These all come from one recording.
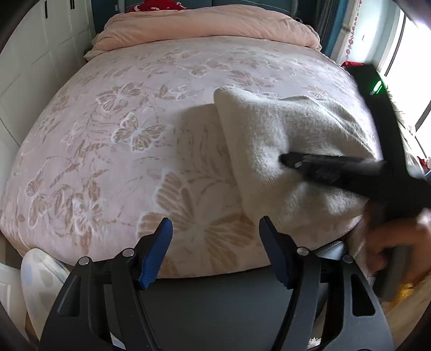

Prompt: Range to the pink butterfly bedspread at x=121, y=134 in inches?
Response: 9.9 inches

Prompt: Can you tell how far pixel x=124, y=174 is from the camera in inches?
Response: 8.4 inches

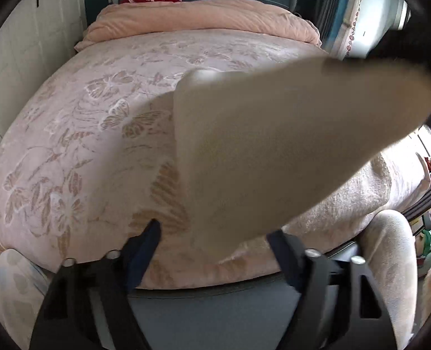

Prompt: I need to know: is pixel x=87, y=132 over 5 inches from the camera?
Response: yes

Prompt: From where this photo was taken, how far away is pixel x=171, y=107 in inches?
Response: 9.8 inches

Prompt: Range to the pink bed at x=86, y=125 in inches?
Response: 8.4 inches

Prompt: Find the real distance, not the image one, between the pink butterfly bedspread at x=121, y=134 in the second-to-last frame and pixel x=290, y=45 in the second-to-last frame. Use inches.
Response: 49.0 inches

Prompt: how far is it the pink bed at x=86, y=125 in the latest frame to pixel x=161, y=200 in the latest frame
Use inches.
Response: 7.5 inches

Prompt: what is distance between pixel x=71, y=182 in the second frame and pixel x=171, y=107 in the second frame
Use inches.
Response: 7.2 inches

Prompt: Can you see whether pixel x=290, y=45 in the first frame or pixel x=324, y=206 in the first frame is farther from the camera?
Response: pixel x=290, y=45 in the first frame

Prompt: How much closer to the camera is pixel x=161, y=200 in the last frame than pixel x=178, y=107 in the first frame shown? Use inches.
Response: 5.2 inches

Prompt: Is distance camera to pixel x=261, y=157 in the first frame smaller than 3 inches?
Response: no

